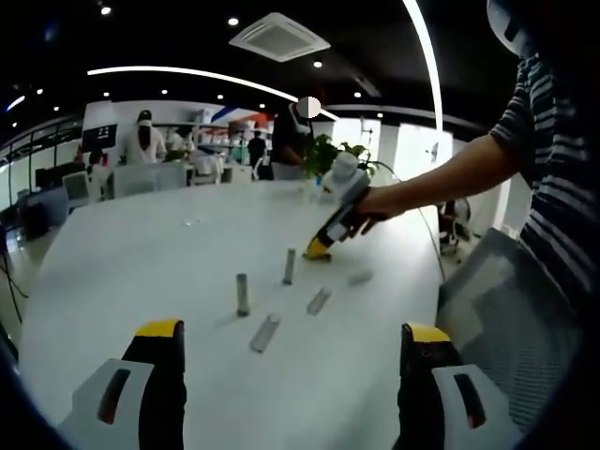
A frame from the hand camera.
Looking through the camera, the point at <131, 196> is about 73.0cm away.
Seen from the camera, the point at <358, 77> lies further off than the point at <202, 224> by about 255.5cm.
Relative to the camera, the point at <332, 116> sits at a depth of 516.5cm.
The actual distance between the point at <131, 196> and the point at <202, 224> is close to 64.1cm.
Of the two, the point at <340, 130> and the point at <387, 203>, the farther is the point at <340, 130>.
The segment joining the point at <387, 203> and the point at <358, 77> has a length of 430.7cm.
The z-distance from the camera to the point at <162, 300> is 21.8cm.
